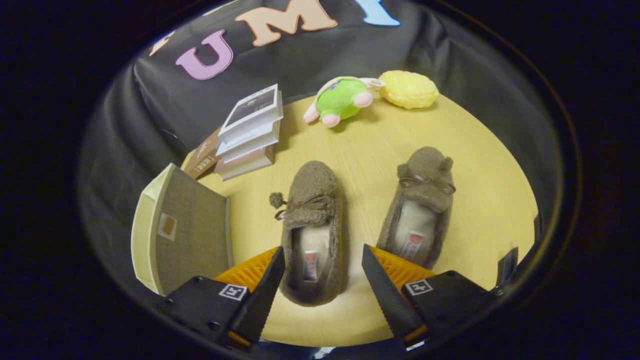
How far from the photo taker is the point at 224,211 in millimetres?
322

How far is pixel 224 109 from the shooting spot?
0.662 meters

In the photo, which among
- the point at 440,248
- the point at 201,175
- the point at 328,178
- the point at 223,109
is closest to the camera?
the point at 440,248

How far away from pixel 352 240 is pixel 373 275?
120 mm

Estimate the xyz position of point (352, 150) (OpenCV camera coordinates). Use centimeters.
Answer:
(5.9, -8.8, 34.1)

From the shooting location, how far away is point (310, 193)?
0.198 metres

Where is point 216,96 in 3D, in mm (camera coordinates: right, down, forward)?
(-559, -536, 584)

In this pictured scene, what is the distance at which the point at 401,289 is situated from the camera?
0.226 feet

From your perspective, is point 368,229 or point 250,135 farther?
point 250,135

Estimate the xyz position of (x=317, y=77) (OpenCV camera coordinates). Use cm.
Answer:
(-3.5, -58.5, 60.9)

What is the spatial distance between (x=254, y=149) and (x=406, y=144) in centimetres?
34.4

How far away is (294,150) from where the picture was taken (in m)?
0.385

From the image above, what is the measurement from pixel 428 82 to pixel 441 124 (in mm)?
151

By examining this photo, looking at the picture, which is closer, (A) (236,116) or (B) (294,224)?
(B) (294,224)

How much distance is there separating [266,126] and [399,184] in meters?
0.317

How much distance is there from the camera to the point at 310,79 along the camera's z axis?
2.022 ft

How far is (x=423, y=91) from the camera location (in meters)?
0.308

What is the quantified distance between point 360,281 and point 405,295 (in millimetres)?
147

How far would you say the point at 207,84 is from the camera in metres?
0.506

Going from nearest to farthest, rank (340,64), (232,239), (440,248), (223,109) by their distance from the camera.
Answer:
(440,248) → (232,239) → (340,64) → (223,109)

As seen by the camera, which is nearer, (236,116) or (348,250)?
(348,250)

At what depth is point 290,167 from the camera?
35.1cm

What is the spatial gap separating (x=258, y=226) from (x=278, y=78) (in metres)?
0.744
